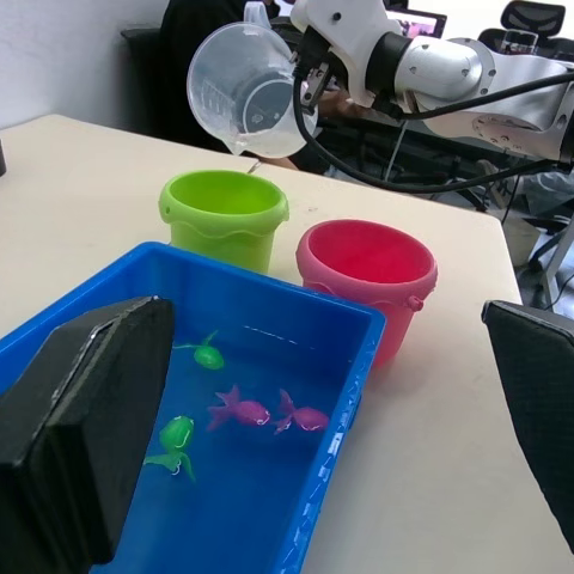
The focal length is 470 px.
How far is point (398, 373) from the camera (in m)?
0.364
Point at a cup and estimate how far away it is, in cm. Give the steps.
Location: (244, 95)
Edges: (232, 24), (251, 152)
Size in pixels = sqrt((251 - 232)^2 + (152 - 24)^2) = 129 px
Actual size: about 10.1 cm
Depth = focal length * actual size / size in pixels = 470 * 10.1 / 129 = 36.8 cm
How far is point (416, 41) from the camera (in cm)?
30.2
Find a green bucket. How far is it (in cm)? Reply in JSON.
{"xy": [225, 215], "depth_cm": 35.6}
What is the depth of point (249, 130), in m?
0.389
